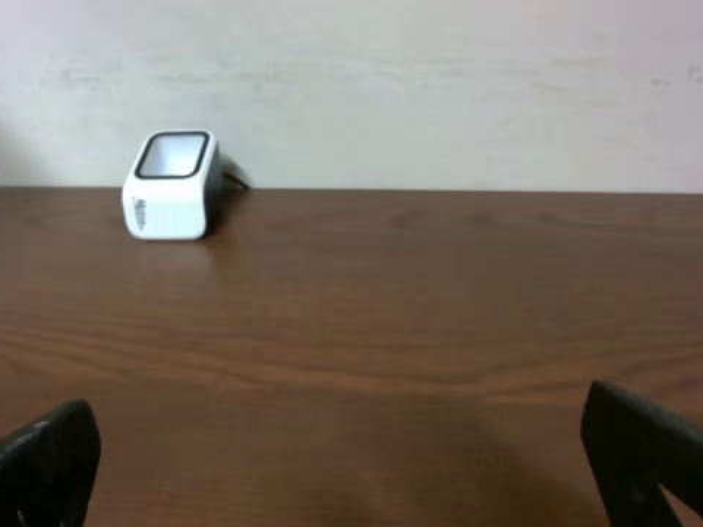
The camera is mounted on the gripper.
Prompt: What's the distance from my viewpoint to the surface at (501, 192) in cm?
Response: 59.5 cm

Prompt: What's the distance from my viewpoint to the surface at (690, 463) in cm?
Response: 6.9 cm

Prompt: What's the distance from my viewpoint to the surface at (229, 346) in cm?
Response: 35.9 cm

